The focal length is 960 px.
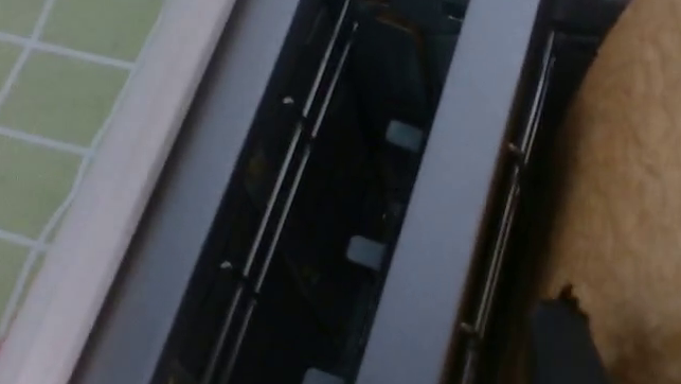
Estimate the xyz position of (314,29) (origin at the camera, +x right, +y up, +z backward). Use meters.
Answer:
(-0.005, 0.031, -0.181)

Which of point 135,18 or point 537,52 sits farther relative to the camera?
point 135,18

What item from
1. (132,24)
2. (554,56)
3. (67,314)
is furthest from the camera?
(132,24)

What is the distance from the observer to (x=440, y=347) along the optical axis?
145 millimetres

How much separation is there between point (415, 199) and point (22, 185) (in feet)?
0.82

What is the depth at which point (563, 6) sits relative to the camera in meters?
0.17

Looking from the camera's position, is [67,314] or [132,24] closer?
[67,314]

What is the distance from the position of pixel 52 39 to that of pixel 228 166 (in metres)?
0.26

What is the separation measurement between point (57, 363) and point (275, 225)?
0.149ft

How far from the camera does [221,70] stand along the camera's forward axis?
0.563 ft

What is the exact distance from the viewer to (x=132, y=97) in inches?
6.66

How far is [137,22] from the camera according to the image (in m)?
0.39

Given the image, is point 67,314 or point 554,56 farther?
point 554,56

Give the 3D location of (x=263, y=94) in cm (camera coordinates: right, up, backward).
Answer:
(-1.4, 1.7, -16.9)

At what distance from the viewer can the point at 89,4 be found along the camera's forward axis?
1.308 feet

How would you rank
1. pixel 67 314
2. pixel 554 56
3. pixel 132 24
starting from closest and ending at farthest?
pixel 67 314 < pixel 554 56 < pixel 132 24

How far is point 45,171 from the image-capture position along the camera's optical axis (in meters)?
0.37

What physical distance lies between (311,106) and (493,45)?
1.51 inches

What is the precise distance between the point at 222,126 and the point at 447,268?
0.155ft

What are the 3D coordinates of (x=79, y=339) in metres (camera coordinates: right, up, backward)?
(-0.040, -0.023, -0.151)

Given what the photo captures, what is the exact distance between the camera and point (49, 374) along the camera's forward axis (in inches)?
5.86

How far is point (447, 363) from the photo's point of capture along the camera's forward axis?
0.14 meters
